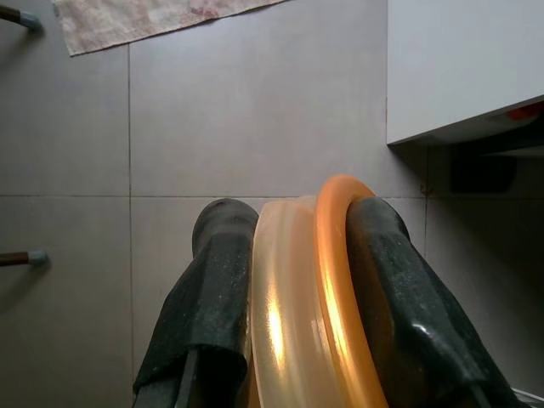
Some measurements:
[request] What distance is the spot at (296, 67) from the camera at, in cm?
[reply] About 65.9 cm.
[request] What's the length of the vector from the spot at (416, 73) to the spot at (290, 39), in cm?
[reply] I'd say 24.9 cm.
[request] If you stretched a string from the spot at (356, 22) straight to the spot at (348, 302), how long would it be, in cm?
[reply] roughly 72.1 cm
[request] Say which is more distant from the camera: the spot at (356, 22) or the spot at (416, 73).
[reply] The spot at (356, 22), it's more distant.
[request] Pick the nearer of the spot at (348, 302) and the spot at (259, 179).
[reply] The nearer one is the spot at (348, 302).
